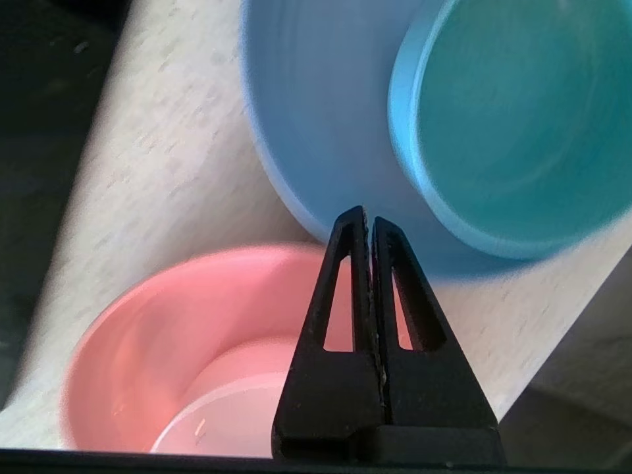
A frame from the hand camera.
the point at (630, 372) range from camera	604 mm.
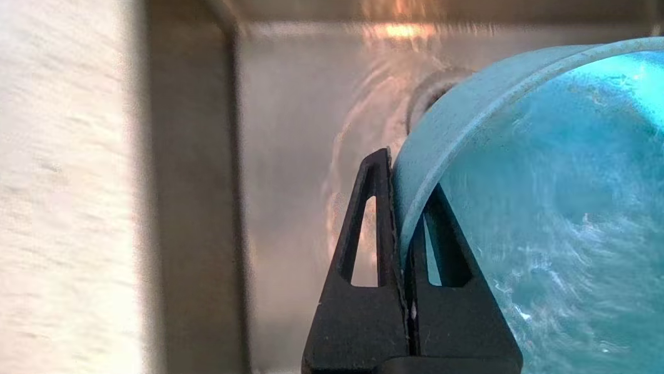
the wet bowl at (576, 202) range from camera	165 mm.
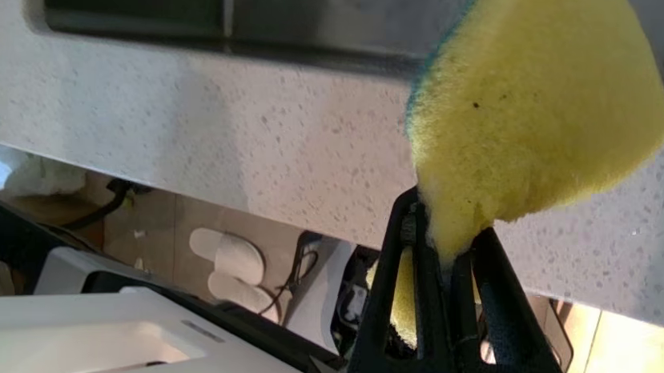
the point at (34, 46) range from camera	447 mm.
